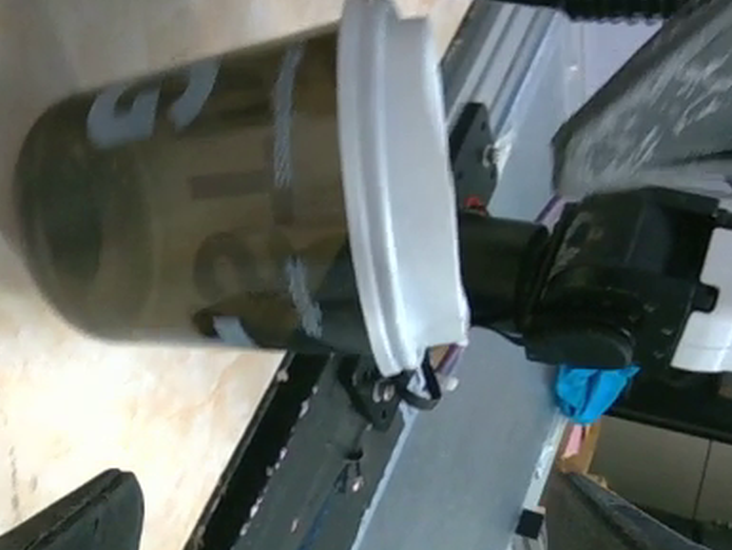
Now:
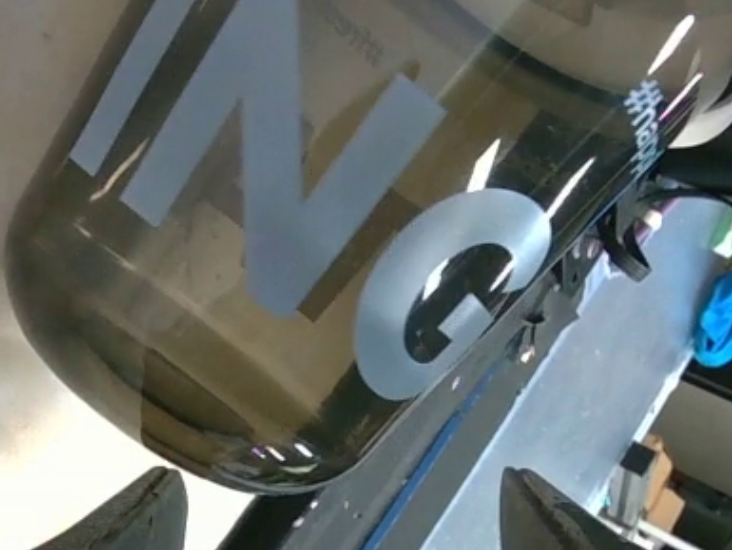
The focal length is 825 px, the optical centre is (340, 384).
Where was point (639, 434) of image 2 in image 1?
[528, 501]
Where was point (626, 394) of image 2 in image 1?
[496, 474]
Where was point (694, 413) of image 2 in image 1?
[633, 444]
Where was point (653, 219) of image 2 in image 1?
[457, 341]
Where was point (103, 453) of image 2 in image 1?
out of view
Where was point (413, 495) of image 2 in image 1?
out of view
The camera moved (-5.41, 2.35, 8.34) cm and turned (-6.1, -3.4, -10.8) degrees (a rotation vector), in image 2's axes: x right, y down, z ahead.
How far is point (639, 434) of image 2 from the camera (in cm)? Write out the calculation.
Same point in image 1: (528, 501)
Lens distortion: small
Without the rotation = (528, 501) rotated by (6.1, 3.4, 10.8) degrees = (560, 452)
Parallax in x = 560 - 639 = -79 px
Pixels from centre = 560 - 340 = 220 px
Depth = (focal length · move right - pixels from centre · move ahead) / parallax = (825 · (-5.41) - 220 · 8.34) / (-79) = (-4463.25 - 1834.8) / (-79) = -6298.05 / (-79) = 79.7 cm
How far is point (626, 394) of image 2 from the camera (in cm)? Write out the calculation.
Same point in image 1: (496, 474)
Lens distortion: small
Without the rotation = (496, 474) rotated by (6.1, 3.4, 10.8) degrees = (534, 419)
Parallax in x = 534 - 626 = -92 px
Pixels from centre = 534 - 340 = 194 px
Depth = (focal length · move right - pixels from centre · move ahead) / parallax = (825 · (-5.41) - 194 · 8.34) / (-92) = (-4463.25 - 1617.96) / (-92) = -6081.21 / (-92) = 66.1 cm
